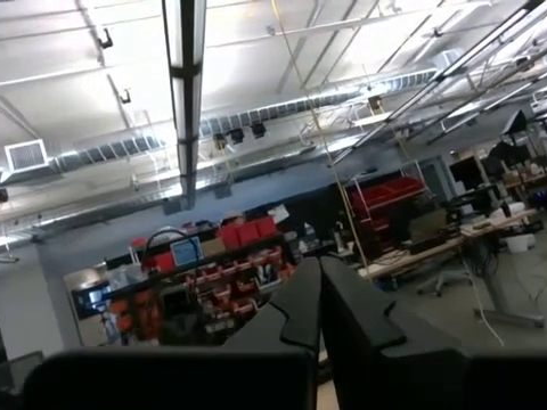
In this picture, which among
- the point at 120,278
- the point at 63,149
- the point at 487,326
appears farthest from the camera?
the point at 63,149

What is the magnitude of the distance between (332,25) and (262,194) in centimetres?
231.4

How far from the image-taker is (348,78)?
4.666 m

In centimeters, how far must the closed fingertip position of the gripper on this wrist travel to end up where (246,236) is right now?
227.4

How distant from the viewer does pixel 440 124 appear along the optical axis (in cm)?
525.4

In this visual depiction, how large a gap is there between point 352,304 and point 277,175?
16.495 feet

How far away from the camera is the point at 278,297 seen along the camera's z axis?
0.252 ft

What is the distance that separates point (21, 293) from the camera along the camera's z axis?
14.605ft

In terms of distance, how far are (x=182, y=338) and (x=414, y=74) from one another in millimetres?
5091

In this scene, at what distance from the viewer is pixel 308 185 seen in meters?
5.101

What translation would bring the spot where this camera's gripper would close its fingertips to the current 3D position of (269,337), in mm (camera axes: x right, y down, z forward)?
(-14, 2, -48)

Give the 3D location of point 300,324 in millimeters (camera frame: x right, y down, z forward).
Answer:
(5, 21, 65)

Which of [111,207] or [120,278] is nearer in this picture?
[120,278]

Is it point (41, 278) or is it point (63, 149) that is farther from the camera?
point (41, 278)

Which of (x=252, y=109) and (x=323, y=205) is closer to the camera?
(x=252, y=109)

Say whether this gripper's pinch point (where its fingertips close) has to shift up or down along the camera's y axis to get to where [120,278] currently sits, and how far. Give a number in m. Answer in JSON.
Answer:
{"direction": "down", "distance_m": 0.485}

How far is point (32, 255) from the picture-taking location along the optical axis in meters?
4.569

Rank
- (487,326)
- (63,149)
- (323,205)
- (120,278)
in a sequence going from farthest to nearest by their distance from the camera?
(323,205), (63,149), (487,326), (120,278)

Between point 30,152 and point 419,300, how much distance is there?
4.315 meters

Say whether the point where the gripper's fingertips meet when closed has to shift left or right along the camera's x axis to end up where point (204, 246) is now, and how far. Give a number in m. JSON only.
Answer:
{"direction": "left", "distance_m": 0.444}

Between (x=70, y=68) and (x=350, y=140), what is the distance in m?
3.520

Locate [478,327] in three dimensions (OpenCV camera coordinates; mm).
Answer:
(1662, 995, 2922)

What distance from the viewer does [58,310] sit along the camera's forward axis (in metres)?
4.513

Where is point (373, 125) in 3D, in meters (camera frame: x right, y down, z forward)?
(1.409, -1.117, 5.168)

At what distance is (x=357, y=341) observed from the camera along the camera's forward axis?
6.7 cm

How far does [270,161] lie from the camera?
490.9 cm

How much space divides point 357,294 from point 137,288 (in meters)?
2.644
